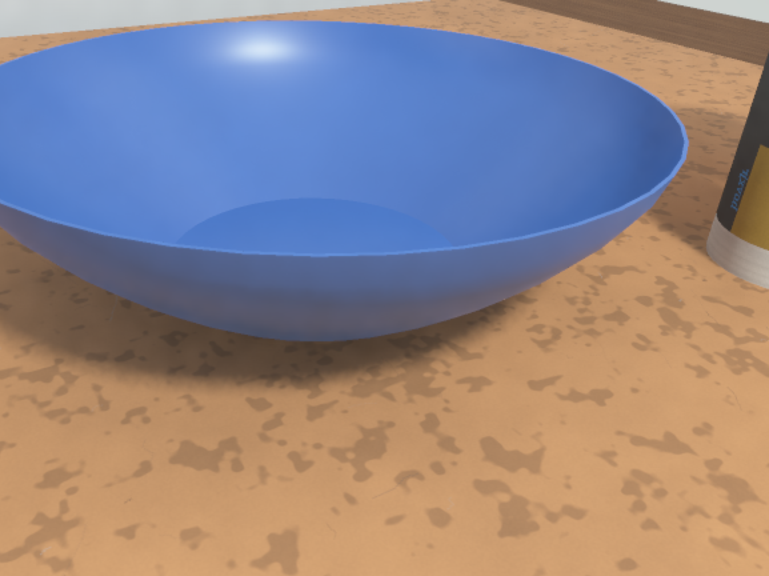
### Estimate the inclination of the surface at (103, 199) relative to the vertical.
51°

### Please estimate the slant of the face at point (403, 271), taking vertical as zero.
19°

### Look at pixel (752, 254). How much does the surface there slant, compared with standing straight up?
0°

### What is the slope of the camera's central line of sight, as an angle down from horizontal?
30°

